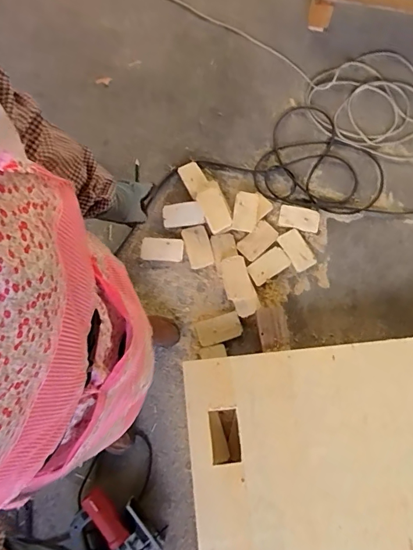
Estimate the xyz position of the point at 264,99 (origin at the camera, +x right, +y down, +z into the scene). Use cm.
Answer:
(21.2, -64.0, 151.9)

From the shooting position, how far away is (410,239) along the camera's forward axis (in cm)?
140.2

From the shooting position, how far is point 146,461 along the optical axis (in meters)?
1.258

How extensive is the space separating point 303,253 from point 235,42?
2.797 feet

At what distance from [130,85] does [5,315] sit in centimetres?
150.3

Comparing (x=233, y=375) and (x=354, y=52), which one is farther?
(x=354, y=52)

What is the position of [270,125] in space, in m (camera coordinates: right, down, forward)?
(0.228, -0.536, 1.496)

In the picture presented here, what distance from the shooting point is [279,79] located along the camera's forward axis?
1.544 meters

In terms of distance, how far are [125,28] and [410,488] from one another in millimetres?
1802

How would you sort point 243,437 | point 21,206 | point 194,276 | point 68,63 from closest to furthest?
point 21,206 → point 243,437 → point 194,276 → point 68,63

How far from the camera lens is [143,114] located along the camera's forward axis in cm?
152.1

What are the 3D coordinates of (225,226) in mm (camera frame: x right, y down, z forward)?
(62, -159, 1372)

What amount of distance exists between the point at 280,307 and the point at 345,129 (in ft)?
2.294

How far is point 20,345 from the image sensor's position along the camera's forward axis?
9.80 inches

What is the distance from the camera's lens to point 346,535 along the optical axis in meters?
1.078

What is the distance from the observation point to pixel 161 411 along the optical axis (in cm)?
127.5

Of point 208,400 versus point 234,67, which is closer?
point 208,400

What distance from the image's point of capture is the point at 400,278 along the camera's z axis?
4.503 ft

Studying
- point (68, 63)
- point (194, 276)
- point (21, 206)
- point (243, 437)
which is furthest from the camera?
point (68, 63)

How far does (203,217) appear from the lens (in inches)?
54.45

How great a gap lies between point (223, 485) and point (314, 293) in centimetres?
63.9

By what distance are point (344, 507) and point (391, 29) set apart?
1.584 meters

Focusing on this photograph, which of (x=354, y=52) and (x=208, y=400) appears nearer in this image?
(x=208, y=400)
